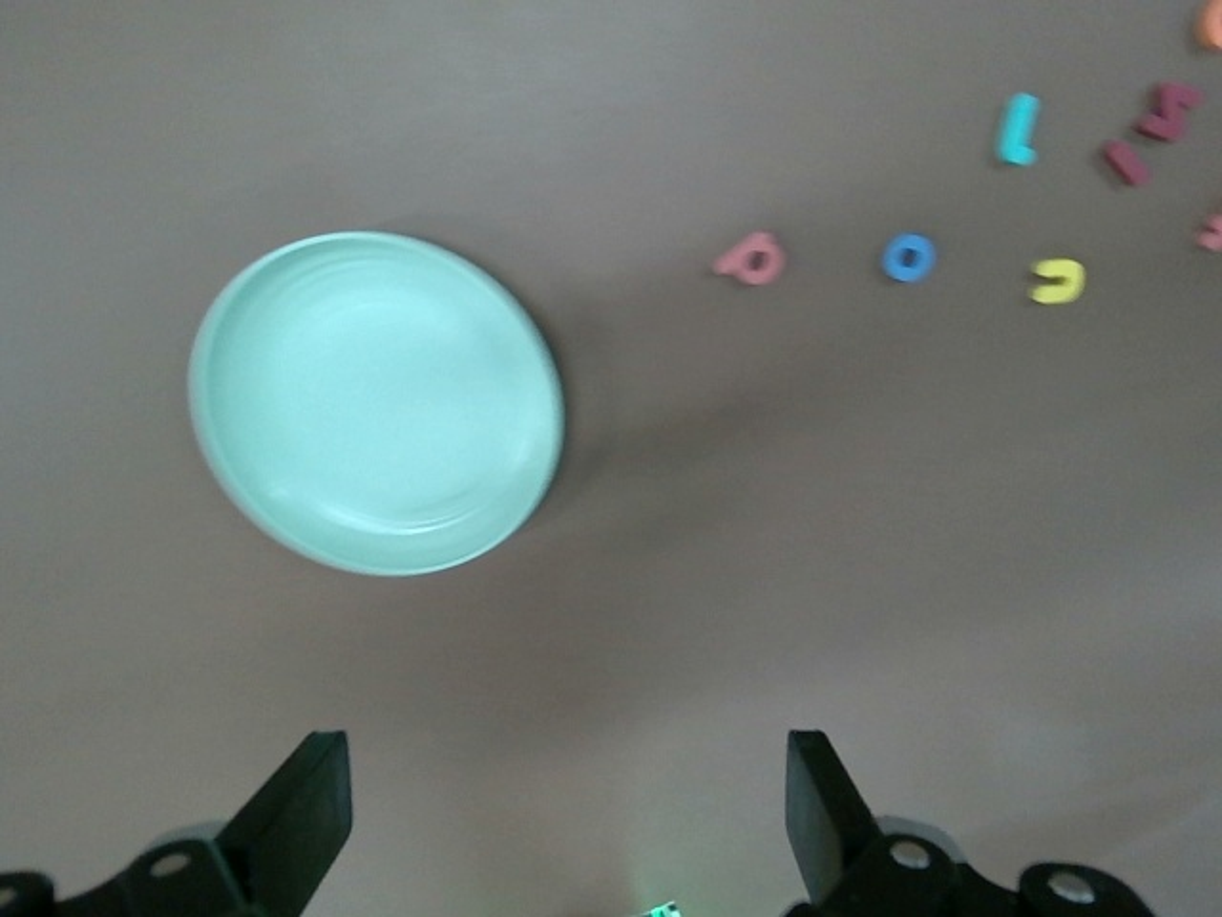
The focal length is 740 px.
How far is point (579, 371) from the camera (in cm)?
42.6
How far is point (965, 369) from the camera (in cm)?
43.4
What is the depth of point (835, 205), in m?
0.40
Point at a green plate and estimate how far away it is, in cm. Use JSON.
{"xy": [379, 405], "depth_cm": 42.4}
